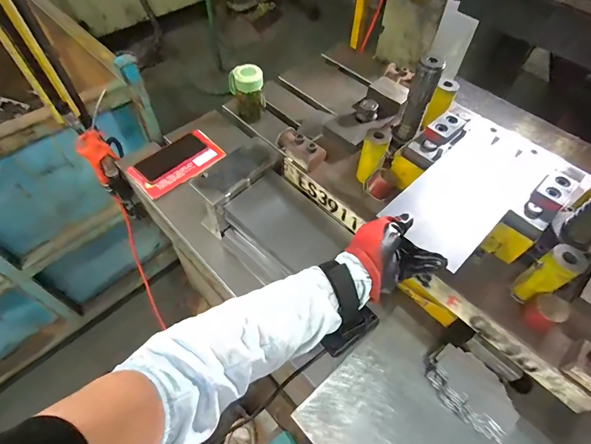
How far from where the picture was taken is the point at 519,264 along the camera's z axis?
52.2 cm

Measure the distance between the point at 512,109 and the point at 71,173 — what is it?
1522 millimetres

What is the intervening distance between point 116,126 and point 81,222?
362 mm

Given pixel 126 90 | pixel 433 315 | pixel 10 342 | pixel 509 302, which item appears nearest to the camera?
pixel 509 302

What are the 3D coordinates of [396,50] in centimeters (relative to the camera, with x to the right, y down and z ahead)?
(29.8, -50.5, 103.3)

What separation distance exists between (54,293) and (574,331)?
4.924 ft

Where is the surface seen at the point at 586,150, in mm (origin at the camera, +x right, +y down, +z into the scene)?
(996, -243, 1197)

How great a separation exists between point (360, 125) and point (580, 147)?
1.013 metres

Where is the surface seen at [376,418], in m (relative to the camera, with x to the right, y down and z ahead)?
(0.123, 0.299, 0.534)

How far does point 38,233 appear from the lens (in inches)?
44.77

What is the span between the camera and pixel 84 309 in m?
1.557

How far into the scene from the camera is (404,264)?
43.8cm

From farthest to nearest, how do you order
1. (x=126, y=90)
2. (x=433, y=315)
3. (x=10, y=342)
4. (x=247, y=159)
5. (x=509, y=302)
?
(x=10, y=342)
(x=126, y=90)
(x=247, y=159)
(x=433, y=315)
(x=509, y=302)

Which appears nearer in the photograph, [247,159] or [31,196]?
[247,159]

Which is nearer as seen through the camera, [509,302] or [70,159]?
[509,302]

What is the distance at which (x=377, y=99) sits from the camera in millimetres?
705

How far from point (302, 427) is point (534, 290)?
0.378 metres

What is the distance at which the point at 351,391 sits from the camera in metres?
0.551

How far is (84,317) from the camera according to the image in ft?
5.138

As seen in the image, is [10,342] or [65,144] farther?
[10,342]

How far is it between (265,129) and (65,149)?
22.79 inches

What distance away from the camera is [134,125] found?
112.1 centimetres

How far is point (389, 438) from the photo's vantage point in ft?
1.707
